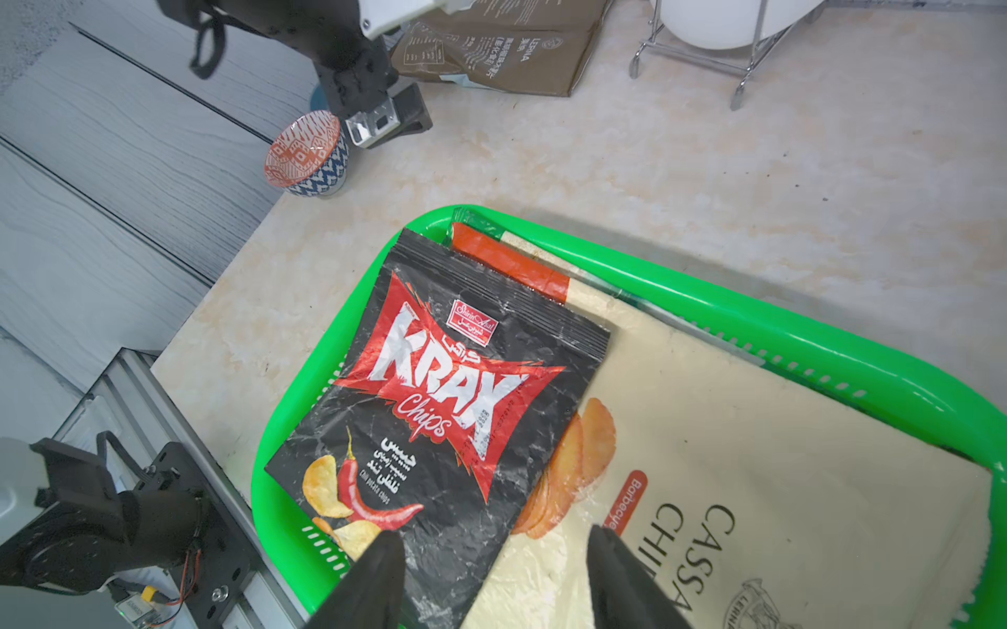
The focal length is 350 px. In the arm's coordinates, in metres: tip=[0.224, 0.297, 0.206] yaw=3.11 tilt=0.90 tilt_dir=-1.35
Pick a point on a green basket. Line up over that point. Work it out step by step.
Green basket: pixel (818, 348)
Spot straight below the gripper: (557, 517)
Gap right in the picture ≈ 0.133 m
Gap up in the picture ≈ 0.072 m
Picture right, in the arm's axes = (cos(yaw), sin(yaw)) = (cos(3.11), sin(3.11)) = (-1.000, 0.032)
Picture up, in the arm's axes = (-sin(yaw), cos(yaw)) = (-0.032, -1.000)
Move = gap right × picture right + gap up × picture up = 0.133 × (-1.000, 0.032) + 0.072 × (-0.032, -1.000) = (-0.135, -0.068) m
Target = tip + move = (0.224, 0.297) + (-0.135, -0.068) = (0.089, 0.229) m
Distance to move = √((-0.135)² + (-0.068)²) = 0.151 m
Lined up to begin with (within 0.02 m)? 0.151 ≥ 0.02, so no
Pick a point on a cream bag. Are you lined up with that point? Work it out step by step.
Cream bag: pixel (735, 462)
Spot straight below the gripper: (557, 517)
Gap right in the picture ≈ 0.084 m
Gap up in the picture ≈ 0.023 m
Picture right, in the arm's axes = (cos(yaw), sin(yaw)) = (cos(3.11), sin(3.11)) = (-1.000, 0.032)
Picture up, in the arm's axes = (-sin(yaw), cos(yaw)) = (-0.032, -1.000)
Move = gap right × picture right + gap up × picture up = 0.084 × (-1.000, 0.032) + 0.023 × (-0.032, -1.000) = (-0.085, -0.020) m
Target = tip + move = (0.224, 0.297) + (-0.085, -0.020) = (0.139, 0.277) m
Distance to move = √((-0.085)² + (-0.020)²) = 0.087 m
Lined up (within 0.02 m)? 0.087 ≥ 0.02, so no
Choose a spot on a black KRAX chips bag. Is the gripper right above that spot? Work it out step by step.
Black KRAX chips bag: pixel (447, 398)
Spot straight below the gripper: (557, 517)
Gap right in the picture ≈ -0.065 m
Gap up in the picture ≈ 0.062 m
Picture right, in the arm's axes = (cos(yaw), sin(yaw)) = (cos(3.11), sin(3.11)) = (-1.000, 0.032)
Picture up, in the arm's axes = (-sin(yaw), cos(yaw)) = (-0.032, -1.000)
Move = gap right × picture right + gap up × picture up = -0.065 × (-1.000, 0.032) + 0.062 × (-0.032, -1.000) = (0.063, -0.064) m
Target = tip + move = (0.224, 0.297) + (0.063, -0.064) = (0.287, 0.233) m
Distance to move = √(0.063² + (-0.064)²) = 0.090 m
Lined up (within 0.02 m)? 0.090 ≥ 0.02, so no
